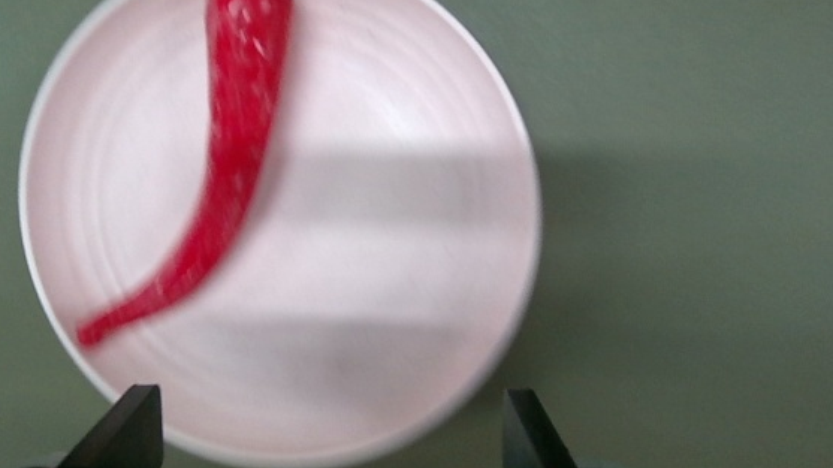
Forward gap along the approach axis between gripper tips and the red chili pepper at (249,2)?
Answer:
In the pointing direction, the distance still to close between the jaws and the red chili pepper at (249,2) is 4.8 cm.
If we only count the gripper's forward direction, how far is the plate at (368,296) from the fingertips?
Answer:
Moving straight along its axis, the tool tip reaches the level of the plate at (368,296) after 6.6 cm.
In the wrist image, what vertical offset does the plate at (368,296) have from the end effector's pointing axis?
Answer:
In the wrist view, the vertical jog that puts the tool tip in line with the plate at (368,296) is 1.0 cm up.
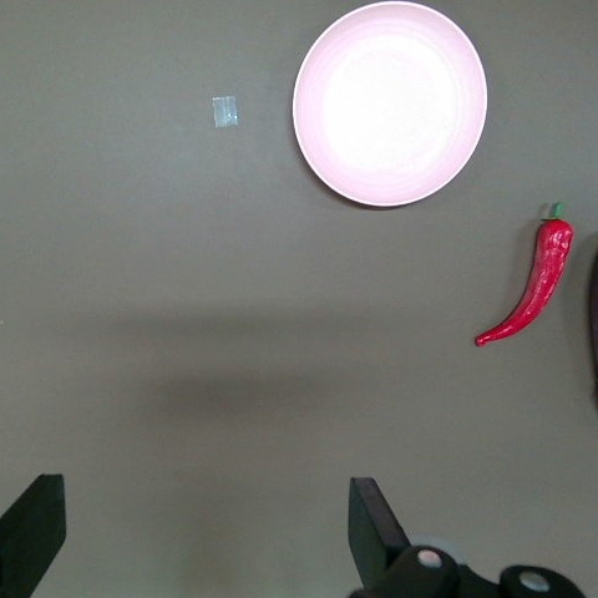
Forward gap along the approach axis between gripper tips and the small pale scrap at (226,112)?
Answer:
In the pointing direction, the distance still to close between the jaws and the small pale scrap at (226,112) is 36.8 cm.
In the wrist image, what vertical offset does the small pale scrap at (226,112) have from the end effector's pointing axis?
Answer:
In the wrist view, the vertical jog that puts the tool tip in line with the small pale scrap at (226,112) is 23.4 cm up.
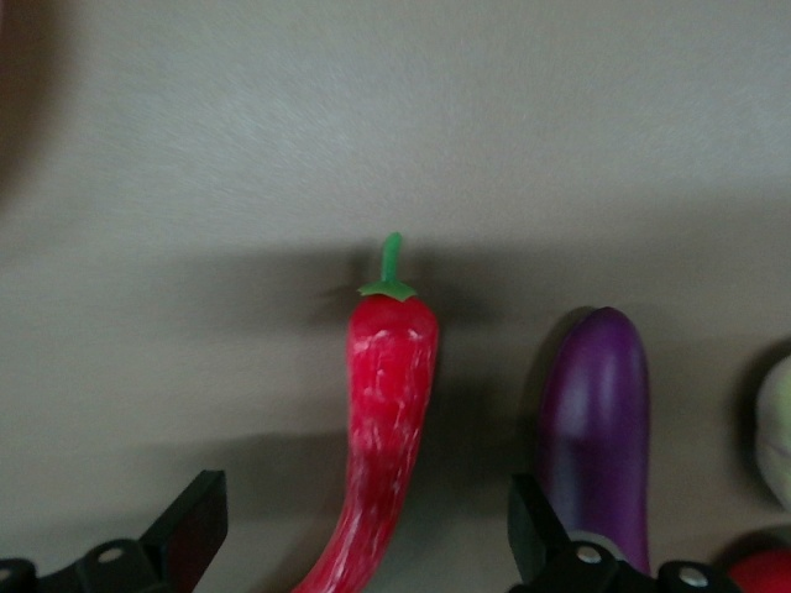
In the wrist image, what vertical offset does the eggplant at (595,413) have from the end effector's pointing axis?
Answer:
In the wrist view, the vertical jog that puts the tool tip in line with the eggplant at (595,413) is 2.3 cm up.
